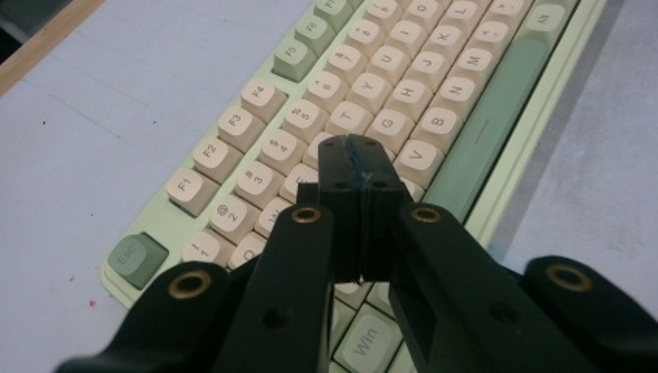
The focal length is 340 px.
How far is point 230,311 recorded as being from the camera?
0.204 feet

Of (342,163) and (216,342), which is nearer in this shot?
(216,342)

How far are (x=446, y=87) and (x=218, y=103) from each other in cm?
14.7

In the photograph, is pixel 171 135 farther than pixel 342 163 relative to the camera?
Yes

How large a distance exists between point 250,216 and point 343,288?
5.0cm

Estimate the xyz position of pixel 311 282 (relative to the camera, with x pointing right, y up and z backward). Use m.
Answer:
(-0.003, -0.017, -0.060)

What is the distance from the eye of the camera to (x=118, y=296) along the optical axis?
0.481 feet

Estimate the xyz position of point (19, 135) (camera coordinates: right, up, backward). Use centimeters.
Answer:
(-24.2, 4.0, -26.1)

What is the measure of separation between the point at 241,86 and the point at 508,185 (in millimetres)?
174

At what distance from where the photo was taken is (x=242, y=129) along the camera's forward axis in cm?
16.0

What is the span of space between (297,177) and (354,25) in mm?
89

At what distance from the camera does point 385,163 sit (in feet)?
0.323

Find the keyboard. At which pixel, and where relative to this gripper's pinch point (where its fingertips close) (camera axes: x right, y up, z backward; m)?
(402, 86), offset (0.030, 0.042, -0.050)

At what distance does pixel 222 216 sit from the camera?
0.143 meters

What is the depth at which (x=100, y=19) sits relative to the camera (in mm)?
310

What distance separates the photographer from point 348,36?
0.566 feet

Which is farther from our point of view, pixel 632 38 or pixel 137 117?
pixel 137 117

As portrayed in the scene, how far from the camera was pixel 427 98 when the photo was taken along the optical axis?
156 mm
